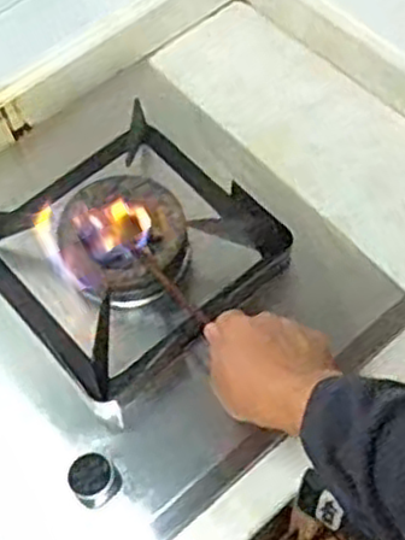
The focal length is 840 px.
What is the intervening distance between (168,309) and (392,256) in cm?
23.0

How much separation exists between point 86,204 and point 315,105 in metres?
0.292

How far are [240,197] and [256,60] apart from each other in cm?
21.2

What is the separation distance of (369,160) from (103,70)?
31.8cm

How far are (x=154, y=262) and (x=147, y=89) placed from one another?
235mm

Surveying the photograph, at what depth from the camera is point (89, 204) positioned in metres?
0.783

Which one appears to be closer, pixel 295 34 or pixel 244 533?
pixel 244 533

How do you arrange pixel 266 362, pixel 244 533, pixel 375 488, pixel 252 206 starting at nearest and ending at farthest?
pixel 375 488 → pixel 266 362 → pixel 244 533 → pixel 252 206

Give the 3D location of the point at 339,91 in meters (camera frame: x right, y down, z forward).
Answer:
(0.152, -0.199, 0.923)

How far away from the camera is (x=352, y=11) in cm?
89.0

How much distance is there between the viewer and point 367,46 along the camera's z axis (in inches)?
35.59

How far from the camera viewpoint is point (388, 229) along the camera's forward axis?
84.5 cm

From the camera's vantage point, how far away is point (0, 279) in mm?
851

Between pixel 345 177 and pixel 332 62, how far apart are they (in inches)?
6.44

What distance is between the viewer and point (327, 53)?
3.119 ft

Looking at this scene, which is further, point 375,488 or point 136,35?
point 136,35

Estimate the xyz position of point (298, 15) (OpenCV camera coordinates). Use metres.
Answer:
(0.109, -0.291, 0.948)

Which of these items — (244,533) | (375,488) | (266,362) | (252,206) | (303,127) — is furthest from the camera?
(303,127)

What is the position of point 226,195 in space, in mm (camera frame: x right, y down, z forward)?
(23, -72, 809)

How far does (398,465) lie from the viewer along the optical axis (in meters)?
0.468

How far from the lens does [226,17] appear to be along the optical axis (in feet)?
3.154

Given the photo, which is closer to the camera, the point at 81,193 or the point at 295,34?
the point at 81,193

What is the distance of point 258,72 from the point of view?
93.5 cm
